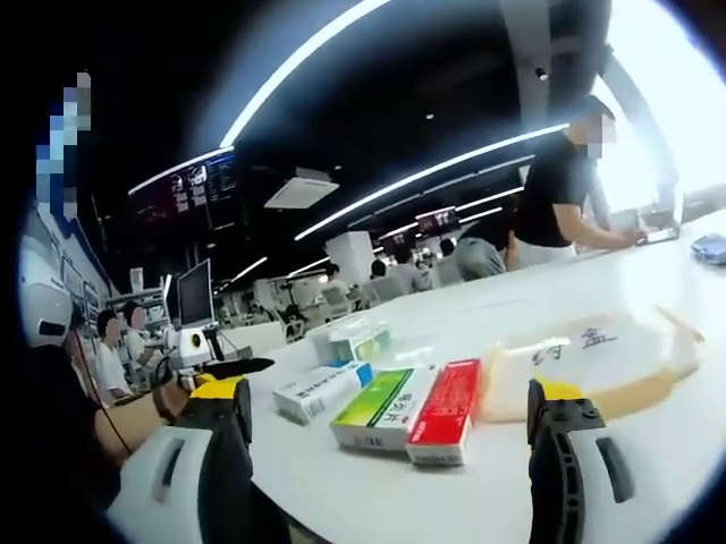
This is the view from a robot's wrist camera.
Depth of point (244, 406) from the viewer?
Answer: 8.1 cm.
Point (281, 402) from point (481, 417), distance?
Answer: 24.5 cm.
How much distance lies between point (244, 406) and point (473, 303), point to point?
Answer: 66.3 cm.
